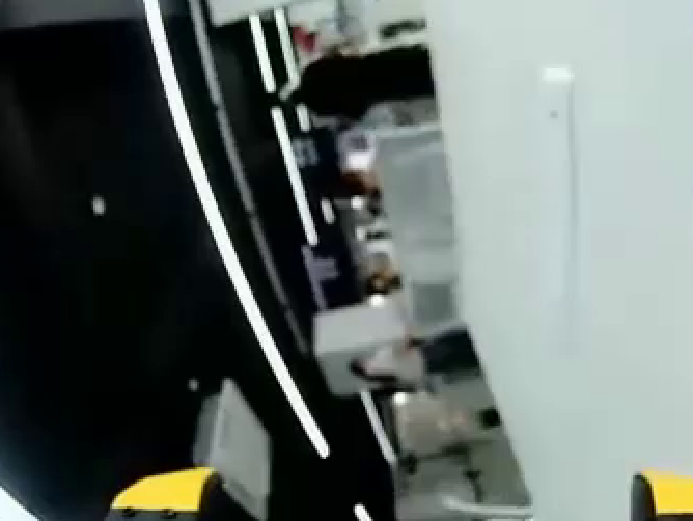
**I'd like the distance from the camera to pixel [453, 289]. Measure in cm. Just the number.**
272

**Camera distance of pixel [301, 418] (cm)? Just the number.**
442

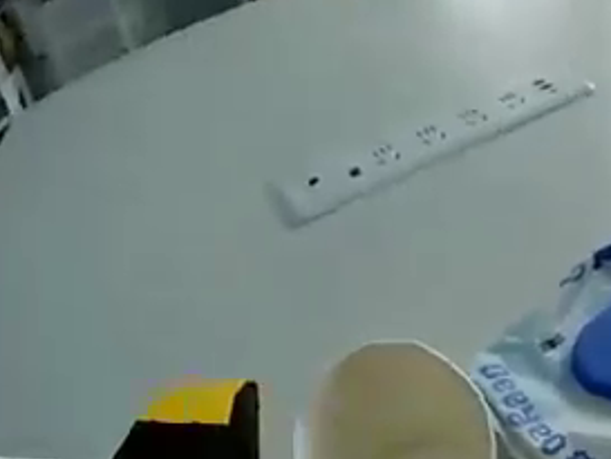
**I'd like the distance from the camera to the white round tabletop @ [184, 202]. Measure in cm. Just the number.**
41

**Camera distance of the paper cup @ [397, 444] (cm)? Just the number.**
18

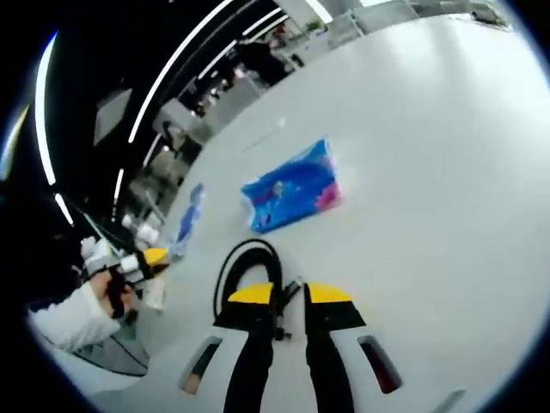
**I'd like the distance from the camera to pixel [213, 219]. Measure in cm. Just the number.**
36

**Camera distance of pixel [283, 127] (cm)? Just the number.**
38

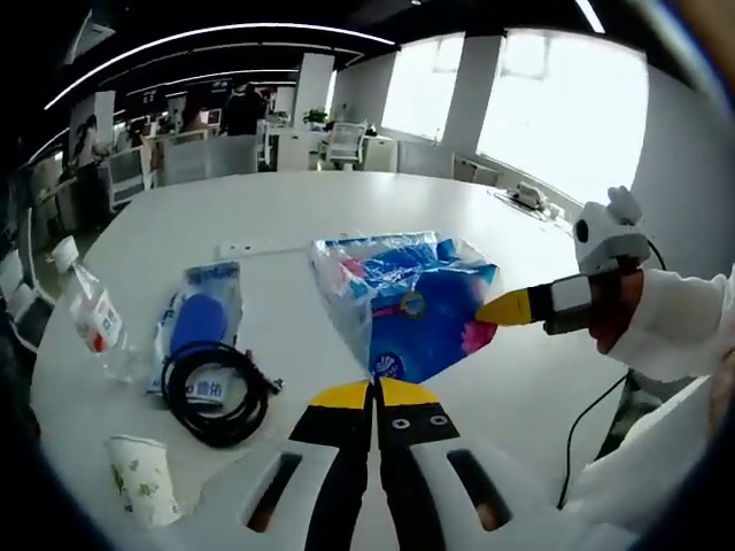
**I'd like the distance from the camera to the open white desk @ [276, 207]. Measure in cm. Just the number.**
57

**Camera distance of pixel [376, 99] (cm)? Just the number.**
397

